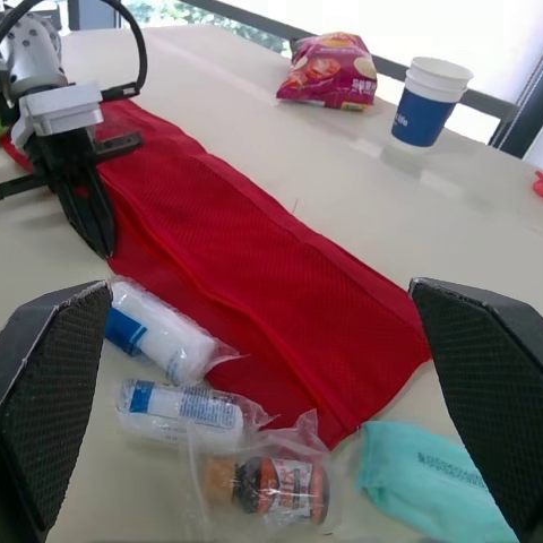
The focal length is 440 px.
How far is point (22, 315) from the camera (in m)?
0.075
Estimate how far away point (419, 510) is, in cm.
22.8
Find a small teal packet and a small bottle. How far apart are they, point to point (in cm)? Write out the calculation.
Small teal packet: at (423, 480), depth ≈ 22.9 cm
Small bottle: at (290, 489), depth ≈ 21.9 cm
Offset in the image plane ≈ 7.2 cm
Depth offset = 22.9 − 21.9 = 1.0 cm
Distance = √(offset in the image plane² + depth offset²) = √(7.2² + 1.0²) = 7.3 cm
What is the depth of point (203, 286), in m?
0.324
